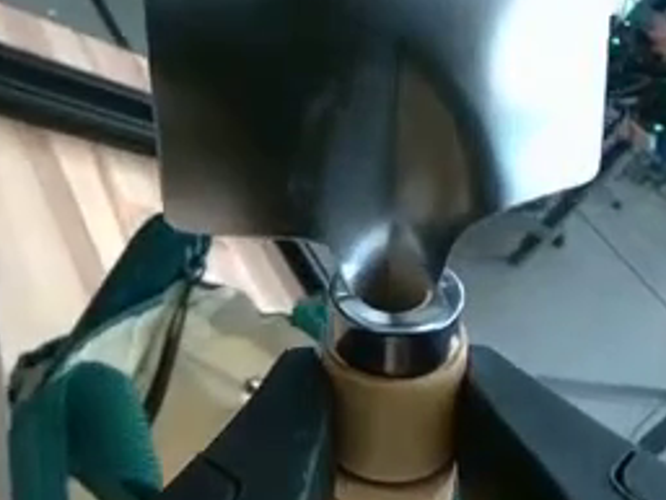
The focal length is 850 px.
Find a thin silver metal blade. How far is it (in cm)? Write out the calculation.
Location: (377, 19)
Opposite edges: (151, 49), (605, 49)
Size in the image = 605 - 151 = 454 px
Real size: about 4.4 cm
Distance = focal length * real size / size in the image = 850 * 4.4 / 454 = 8.2 cm
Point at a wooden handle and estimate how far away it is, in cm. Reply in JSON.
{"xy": [395, 483], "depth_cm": 9.4}
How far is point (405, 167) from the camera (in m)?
0.08
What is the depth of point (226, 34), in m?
0.07
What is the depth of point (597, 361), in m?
3.63
